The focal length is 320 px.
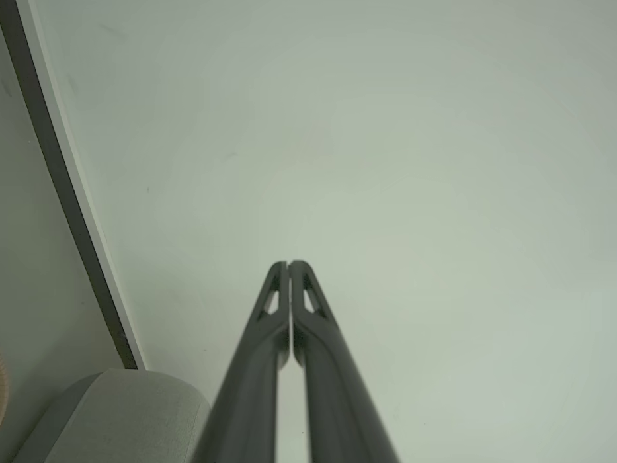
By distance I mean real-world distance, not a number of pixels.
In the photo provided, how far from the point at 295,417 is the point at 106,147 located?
0.95 metres

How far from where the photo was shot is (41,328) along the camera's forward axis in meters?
0.59

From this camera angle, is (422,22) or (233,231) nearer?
(422,22)

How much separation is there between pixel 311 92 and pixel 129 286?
2.039 feet

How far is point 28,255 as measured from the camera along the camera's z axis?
0.56m

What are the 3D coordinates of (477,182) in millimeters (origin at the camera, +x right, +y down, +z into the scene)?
(334, -96, 665)

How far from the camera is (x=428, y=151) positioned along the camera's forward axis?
0.63m

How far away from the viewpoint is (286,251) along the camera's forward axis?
28.72 inches

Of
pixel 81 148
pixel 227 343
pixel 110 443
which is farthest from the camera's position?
pixel 227 343

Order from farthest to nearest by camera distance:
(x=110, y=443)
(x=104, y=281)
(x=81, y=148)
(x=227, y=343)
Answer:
1. (x=227, y=343)
2. (x=104, y=281)
3. (x=81, y=148)
4. (x=110, y=443)

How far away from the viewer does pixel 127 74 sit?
54.6cm

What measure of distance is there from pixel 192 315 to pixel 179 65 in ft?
1.92

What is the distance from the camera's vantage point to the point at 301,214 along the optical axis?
68.9 centimetres

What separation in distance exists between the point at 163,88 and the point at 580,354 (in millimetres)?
1215

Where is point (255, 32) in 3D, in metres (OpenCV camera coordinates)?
(-0.086, -0.326, 0.528)

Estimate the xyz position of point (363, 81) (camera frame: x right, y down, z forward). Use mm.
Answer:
(94, -259, 571)

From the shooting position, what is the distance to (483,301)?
80.9 cm

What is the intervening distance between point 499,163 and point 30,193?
0.91m

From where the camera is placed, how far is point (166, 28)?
51.7 centimetres

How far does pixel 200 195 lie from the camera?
658 millimetres

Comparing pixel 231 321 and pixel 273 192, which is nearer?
pixel 273 192

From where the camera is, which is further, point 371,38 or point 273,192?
point 273,192

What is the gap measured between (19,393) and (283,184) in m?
0.65
